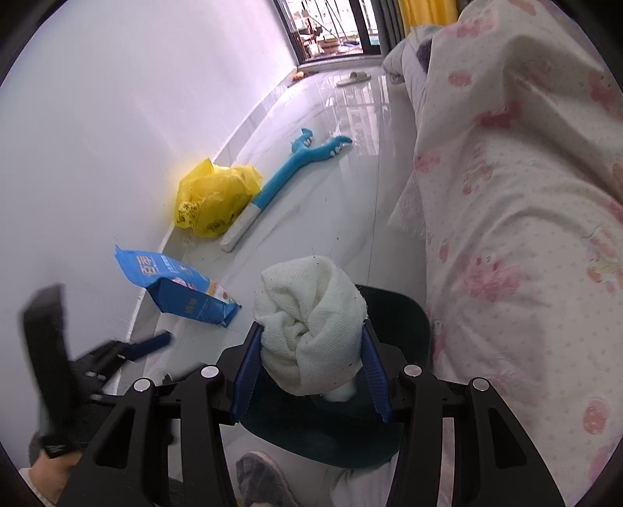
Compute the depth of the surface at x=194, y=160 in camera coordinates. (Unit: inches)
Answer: 33.1 in.
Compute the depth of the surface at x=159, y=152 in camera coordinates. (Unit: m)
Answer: 0.674 m.
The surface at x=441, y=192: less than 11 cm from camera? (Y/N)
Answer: N.
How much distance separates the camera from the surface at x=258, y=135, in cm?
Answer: 113.5 cm.
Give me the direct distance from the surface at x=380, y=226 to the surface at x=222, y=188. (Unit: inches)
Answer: 20.4 in.
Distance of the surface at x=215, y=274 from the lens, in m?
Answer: 0.747 m.
